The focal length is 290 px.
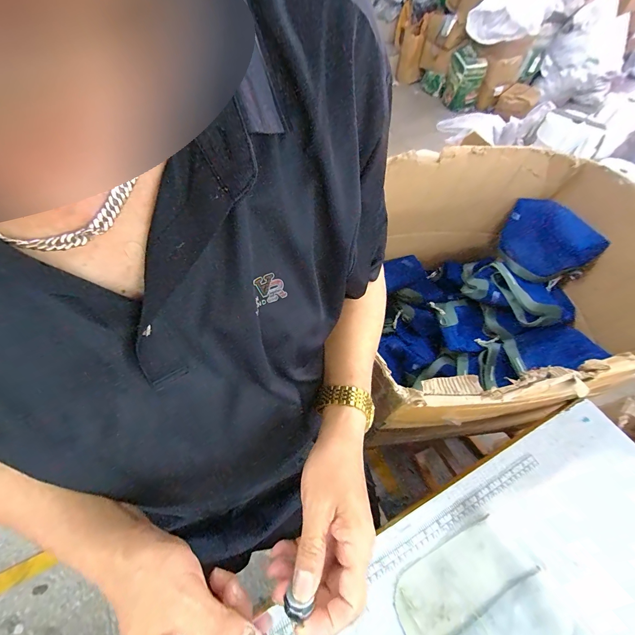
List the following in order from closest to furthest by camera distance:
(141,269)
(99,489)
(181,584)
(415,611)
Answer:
(141,269) < (181,584) < (99,489) < (415,611)

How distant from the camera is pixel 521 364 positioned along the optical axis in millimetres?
766

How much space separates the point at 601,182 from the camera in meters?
0.693

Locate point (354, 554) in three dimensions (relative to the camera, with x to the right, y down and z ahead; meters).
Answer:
(0.028, 0.179, 0.221)

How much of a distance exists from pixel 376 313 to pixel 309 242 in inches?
6.57

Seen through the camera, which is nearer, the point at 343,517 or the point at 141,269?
the point at 141,269

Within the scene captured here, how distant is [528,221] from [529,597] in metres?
0.822

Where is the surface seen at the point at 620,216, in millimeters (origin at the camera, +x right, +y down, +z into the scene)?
(713, -239, 684)

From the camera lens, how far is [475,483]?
1.528 feet

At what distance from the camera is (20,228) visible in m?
0.133

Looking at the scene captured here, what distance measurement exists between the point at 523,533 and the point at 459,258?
0.781 metres

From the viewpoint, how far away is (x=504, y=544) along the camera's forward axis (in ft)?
1.350

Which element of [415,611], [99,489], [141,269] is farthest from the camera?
[415,611]

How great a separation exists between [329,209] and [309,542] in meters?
0.248

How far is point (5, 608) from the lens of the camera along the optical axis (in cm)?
92.5

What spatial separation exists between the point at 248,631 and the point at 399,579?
309 mm

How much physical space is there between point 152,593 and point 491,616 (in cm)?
42.7

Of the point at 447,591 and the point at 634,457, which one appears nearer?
the point at 447,591

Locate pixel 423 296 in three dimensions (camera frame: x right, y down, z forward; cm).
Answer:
(34.1, -6.8, 94.2)

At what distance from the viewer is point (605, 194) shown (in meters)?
0.702

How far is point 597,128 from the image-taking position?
1319 millimetres

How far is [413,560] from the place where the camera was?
41.3 centimetres
